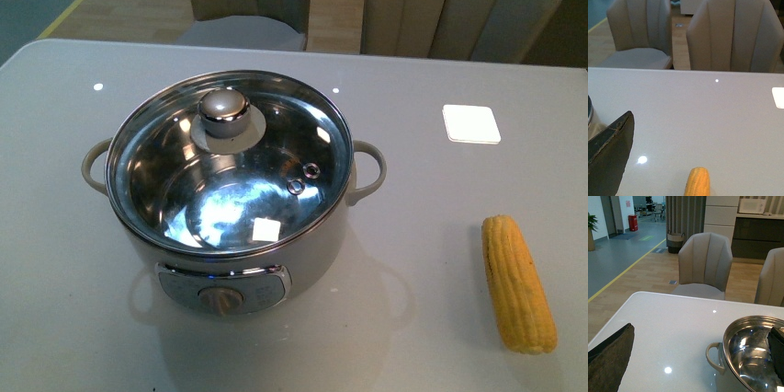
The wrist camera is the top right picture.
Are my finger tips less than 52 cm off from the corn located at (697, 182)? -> yes
